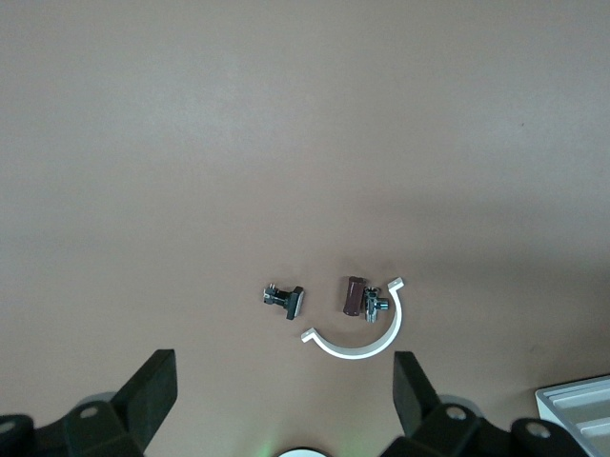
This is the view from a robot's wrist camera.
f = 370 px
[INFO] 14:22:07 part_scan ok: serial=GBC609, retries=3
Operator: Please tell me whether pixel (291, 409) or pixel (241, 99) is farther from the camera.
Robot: pixel (291, 409)
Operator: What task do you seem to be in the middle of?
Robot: Probably picking up small parts.
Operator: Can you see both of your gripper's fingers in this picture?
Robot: Yes, both are visible.
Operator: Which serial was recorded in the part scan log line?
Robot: GBC609
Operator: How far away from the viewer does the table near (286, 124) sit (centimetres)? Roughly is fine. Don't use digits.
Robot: fifty-eight centimetres
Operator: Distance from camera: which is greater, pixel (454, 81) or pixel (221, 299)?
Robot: pixel (221, 299)
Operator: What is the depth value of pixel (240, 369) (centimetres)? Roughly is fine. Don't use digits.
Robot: sixty-eight centimetres
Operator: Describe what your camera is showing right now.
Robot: Two dark gripper fingers reach in from the bottom over a plain pale surface holding a curved white piece and a few small dark parts, with the corner of a pale tray-like object at the lower right.
